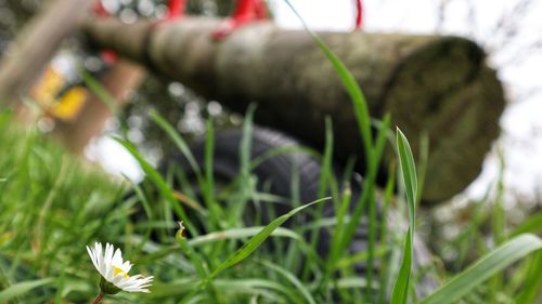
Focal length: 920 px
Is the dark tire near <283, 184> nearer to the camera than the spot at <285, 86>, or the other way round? the dark tire near <283, 184>
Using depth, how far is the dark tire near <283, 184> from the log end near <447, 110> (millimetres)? 337 mm
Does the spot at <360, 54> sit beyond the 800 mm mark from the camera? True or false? true
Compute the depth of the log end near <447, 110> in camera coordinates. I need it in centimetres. 159.5 cm
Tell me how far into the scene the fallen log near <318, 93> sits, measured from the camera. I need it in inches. 63.5 in
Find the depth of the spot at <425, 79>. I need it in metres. 1.523 m
